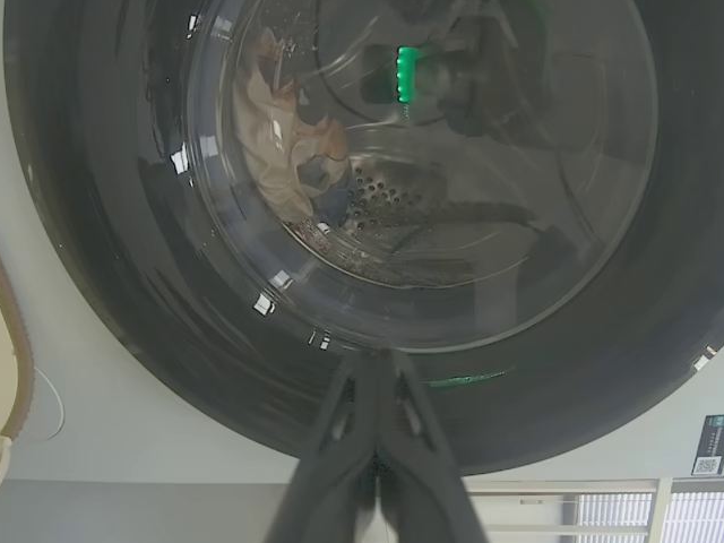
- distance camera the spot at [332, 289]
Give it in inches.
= 16.6
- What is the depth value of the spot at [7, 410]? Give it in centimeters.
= 44.1
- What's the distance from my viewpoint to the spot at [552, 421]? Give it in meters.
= 0.386
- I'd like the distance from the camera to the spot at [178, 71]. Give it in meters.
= 0.353
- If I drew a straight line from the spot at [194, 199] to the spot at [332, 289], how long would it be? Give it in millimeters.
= 117
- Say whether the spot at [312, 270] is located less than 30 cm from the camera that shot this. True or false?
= false
